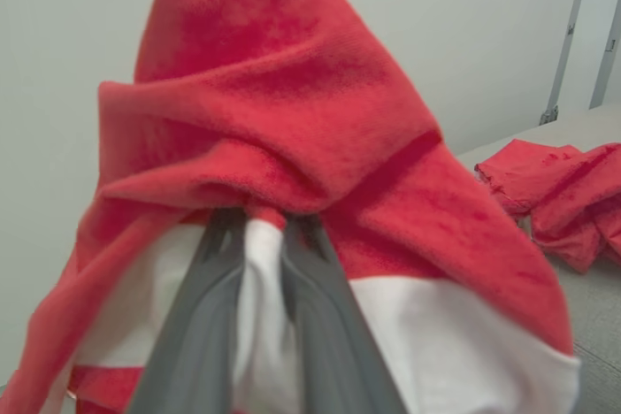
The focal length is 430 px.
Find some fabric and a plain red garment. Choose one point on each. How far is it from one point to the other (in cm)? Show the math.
Fabric: at (270, 122), depth ≈ 9.0 cm
Plain red garment: at (596, 195), depth ≈ 41.2 cm
Offset across the image ≈ 31.4 cm
Depth offset = 41.2 - 9.0 = 32.2 cm
Total distance = sqrt(offset across the image^2 + depth offset^2) = sqrt(31.4^2 + 32.2^2) = 45.0 cm
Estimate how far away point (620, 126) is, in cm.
82.1
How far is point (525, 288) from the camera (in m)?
0.090
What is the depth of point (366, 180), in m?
0.099
